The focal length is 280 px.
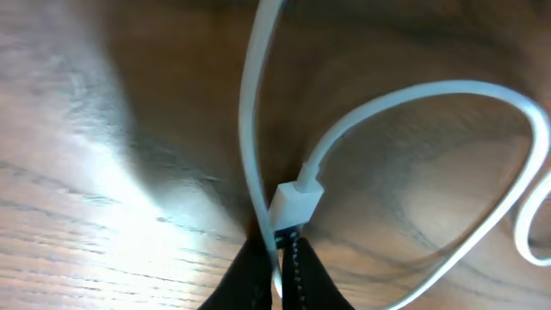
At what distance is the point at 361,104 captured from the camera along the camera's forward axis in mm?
70

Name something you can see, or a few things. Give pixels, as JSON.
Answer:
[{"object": "white cord", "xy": [250, 129]}]

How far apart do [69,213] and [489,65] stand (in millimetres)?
118

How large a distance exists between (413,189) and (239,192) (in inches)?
2.19

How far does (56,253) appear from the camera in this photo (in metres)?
0.085

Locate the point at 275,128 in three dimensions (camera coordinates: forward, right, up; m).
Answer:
(0.071, -0.001, 0.007)

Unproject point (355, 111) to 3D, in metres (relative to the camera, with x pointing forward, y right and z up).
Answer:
(0.071, 0.020, 0.011)

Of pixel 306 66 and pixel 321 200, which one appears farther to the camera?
pixel 321 200

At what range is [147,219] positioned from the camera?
0.082m

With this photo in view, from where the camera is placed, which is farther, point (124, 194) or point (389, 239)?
point (389, 239)

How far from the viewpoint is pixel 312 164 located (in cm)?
7.7

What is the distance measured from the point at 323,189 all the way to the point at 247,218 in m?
0.025

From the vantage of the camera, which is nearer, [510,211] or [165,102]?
[165,102]

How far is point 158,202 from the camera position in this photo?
0.260ft

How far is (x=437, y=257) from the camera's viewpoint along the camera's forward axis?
0.116 metres

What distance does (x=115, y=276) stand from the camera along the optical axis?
94mm

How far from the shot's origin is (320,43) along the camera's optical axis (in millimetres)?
60

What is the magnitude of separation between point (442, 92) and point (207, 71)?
58 millimetres
